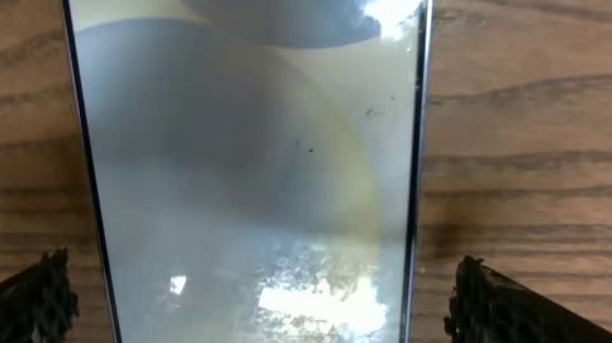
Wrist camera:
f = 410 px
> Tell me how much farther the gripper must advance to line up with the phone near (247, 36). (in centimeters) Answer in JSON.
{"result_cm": 1.7}
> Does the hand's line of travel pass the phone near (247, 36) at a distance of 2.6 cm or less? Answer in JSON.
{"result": false}
